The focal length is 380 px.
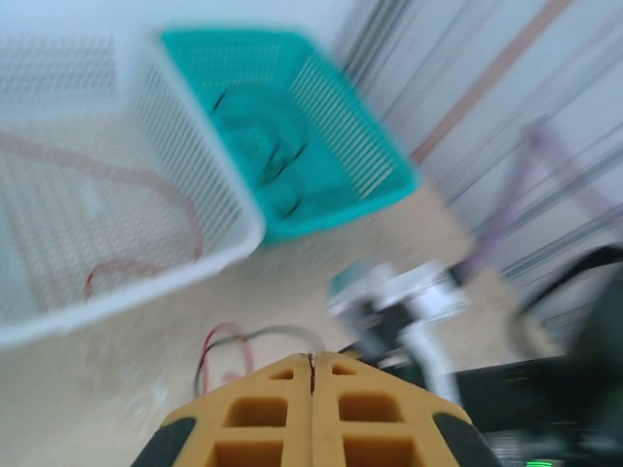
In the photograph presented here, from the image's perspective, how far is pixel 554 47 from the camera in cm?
56.9

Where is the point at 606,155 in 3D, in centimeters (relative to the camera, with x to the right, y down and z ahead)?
(44.9, -11.4, 56.2)

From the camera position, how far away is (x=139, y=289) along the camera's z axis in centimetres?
32.8

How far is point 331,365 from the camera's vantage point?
82mm

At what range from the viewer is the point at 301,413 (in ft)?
0.21

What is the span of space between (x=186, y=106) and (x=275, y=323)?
28.6 centimetres

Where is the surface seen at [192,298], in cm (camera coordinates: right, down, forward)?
(-13.6, 7.9, 44.8)

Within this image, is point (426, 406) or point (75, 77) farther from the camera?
point (75, 77)

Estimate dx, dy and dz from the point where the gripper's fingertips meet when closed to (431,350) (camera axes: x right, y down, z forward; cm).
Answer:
(5.6, 2.1, 8.0)

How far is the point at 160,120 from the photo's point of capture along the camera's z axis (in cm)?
49.7

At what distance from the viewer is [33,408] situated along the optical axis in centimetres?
34.0

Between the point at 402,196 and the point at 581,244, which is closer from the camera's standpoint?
the point at 402,196

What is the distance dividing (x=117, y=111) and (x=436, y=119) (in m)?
0.57

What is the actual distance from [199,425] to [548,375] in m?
0.17

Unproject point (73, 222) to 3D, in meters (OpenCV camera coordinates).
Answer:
(-0.269, -0.010, 0.432)

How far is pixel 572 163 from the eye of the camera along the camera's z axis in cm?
59.9

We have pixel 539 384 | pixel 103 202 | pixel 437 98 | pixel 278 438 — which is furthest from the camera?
pixel 437 98

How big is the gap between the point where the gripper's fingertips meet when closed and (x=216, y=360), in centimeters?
36.2

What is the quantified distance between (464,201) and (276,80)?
435 millimetres

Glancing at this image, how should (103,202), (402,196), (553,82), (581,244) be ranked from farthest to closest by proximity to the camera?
1. (581,244)
2. (553,82)
3. (402,196)
4. (103,202)

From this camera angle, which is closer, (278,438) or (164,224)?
(278,438)

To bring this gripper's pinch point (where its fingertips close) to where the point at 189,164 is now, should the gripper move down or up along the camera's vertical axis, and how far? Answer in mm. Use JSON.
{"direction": "up", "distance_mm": 116}

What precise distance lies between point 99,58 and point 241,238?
0.31 meters

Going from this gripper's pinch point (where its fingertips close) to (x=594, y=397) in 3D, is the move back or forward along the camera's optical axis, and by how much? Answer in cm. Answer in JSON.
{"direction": "forward", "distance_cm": 4.7}

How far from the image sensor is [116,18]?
0.54 m

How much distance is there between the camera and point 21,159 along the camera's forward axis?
447mm

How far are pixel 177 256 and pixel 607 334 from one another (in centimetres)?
42.1
